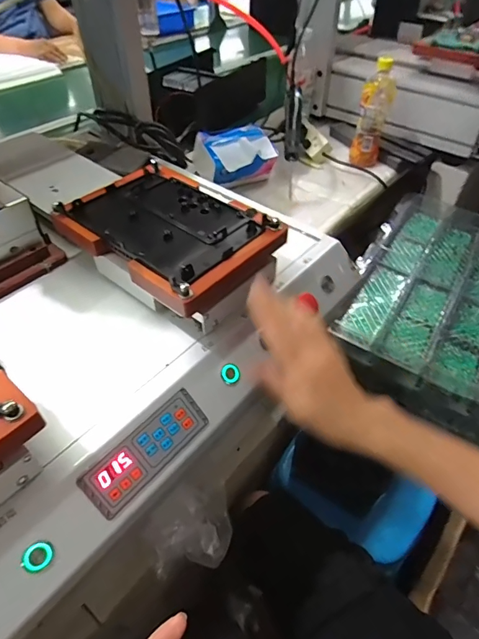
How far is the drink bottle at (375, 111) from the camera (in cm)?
90.2
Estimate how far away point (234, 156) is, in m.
0.840
